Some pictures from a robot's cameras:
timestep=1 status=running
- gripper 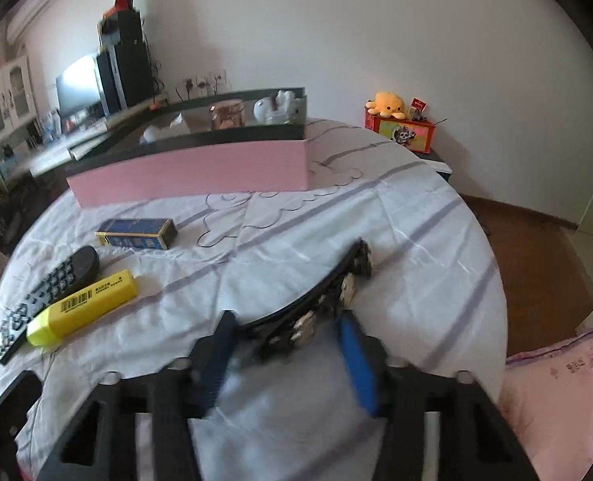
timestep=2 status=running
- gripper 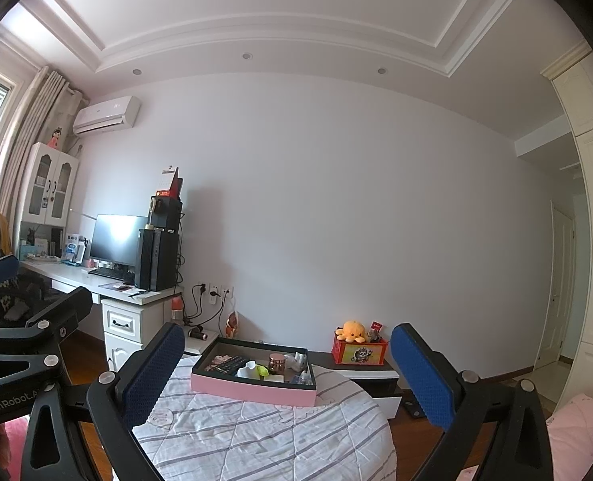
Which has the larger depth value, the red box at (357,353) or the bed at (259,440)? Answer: Of the red box at (357,353) and the bed at (259,440), the camera is farther from the red box.
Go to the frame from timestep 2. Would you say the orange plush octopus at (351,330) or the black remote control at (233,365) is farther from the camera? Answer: As for the orange plush octopus at (351,330) and the black remote control at (233,365), the farther away is the orange plush octopus.
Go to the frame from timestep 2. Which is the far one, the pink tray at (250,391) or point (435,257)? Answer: Of the two, the pink tray at (250,391) and point (435,257), the farther is point (435,257).
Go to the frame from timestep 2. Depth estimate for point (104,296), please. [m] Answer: The distance between the lens and point (104,296) is 1.05 m.
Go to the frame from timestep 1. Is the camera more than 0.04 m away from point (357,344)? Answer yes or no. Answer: Yes.
